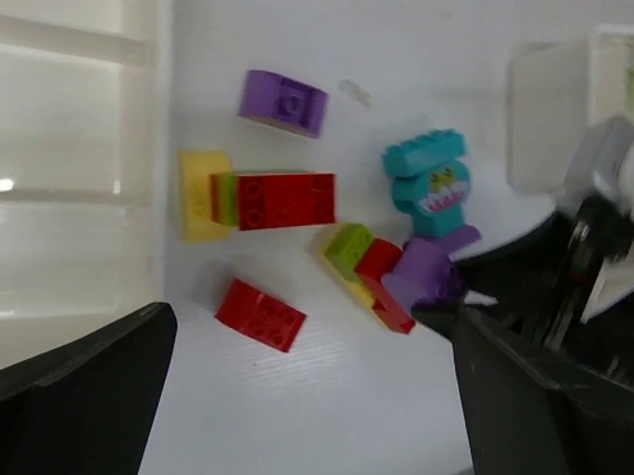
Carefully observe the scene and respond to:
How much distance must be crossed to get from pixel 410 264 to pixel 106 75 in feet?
0.739

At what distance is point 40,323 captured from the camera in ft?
1.017

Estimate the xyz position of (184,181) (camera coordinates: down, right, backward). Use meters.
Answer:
(-0.036, -0.086, -0.332)

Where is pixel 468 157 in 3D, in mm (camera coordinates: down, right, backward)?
(-74, 140, -466)

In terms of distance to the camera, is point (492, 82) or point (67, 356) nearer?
point (67, 356)

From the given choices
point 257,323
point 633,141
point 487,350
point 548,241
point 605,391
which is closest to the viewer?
point 605,391

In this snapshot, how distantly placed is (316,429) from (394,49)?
0.325 metres

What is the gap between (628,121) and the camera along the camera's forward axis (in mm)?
201

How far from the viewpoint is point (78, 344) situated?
10.9 cm

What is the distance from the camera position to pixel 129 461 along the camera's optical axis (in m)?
0.118

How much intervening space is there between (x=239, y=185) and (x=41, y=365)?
199 millimetres

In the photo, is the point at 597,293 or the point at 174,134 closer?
the point at 597,293

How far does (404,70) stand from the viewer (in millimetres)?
421

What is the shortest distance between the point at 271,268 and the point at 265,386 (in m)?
0.095

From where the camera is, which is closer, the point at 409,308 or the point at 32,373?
the point at 32,373

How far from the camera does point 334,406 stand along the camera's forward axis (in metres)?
0.429

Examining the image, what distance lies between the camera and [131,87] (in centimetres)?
32.1

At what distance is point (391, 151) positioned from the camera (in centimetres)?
41.3

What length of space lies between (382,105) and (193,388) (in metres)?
0.268

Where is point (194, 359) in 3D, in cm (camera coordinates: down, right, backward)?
(9.0, -8.9, -36.6)

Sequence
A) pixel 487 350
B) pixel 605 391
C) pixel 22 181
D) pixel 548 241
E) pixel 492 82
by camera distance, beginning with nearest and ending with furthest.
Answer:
pixel 605 391 < pixel 487 350 < pixel 548 241 < pixel 22 181 < pixel 492 82

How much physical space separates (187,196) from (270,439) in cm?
21.1

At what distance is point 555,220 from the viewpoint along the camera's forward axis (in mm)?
258
